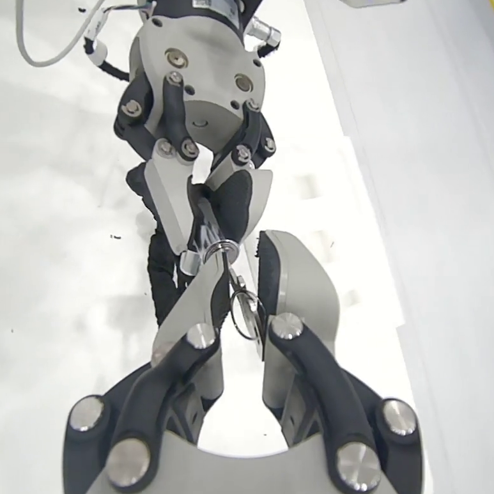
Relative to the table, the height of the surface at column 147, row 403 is 12.9 inches.
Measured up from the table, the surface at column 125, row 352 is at 0.0 inches.
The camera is 15.8 inches above the table.
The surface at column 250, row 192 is 10.2 inches above the table.
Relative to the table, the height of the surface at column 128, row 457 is 13.2 inches.
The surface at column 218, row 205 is 9.6 inches above the table.
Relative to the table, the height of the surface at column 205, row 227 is 9.6 inches.
